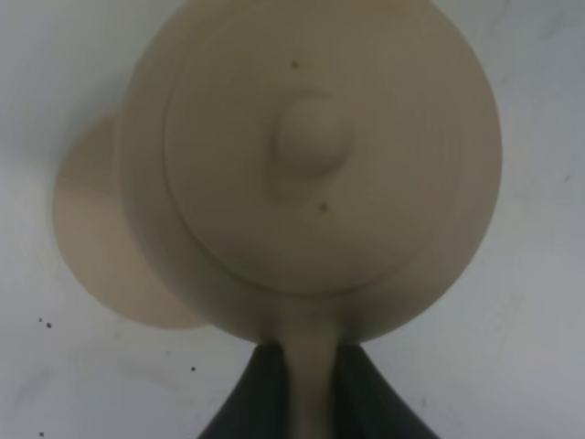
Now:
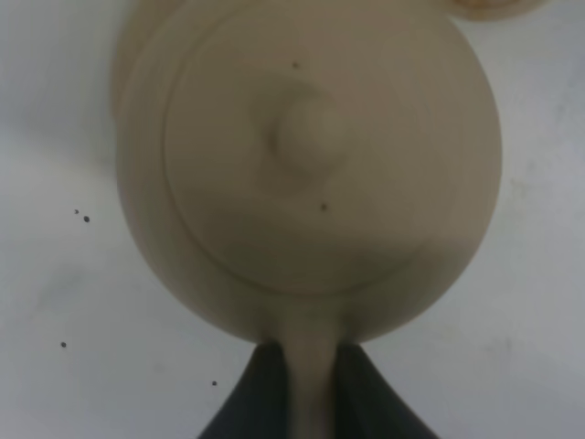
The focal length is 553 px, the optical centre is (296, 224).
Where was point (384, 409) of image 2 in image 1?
on the gripper
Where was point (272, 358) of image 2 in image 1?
on the gripper
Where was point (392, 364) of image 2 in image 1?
hidden
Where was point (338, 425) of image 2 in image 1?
on the gripper
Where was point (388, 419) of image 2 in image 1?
on the gripper
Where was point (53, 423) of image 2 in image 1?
out of view
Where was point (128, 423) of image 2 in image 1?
out of view
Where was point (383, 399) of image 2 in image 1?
on the gripper
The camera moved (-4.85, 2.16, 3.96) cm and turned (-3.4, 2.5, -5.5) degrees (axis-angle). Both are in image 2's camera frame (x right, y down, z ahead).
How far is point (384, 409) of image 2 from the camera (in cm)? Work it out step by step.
In image 1: it moves with the camera, so can't triangulate
Depth by eye ~ 9.1 cm
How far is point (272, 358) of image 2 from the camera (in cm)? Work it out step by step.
In image 1: it moves with the camera, so can't triangulate
Depth by eye ~ 11.0 cm
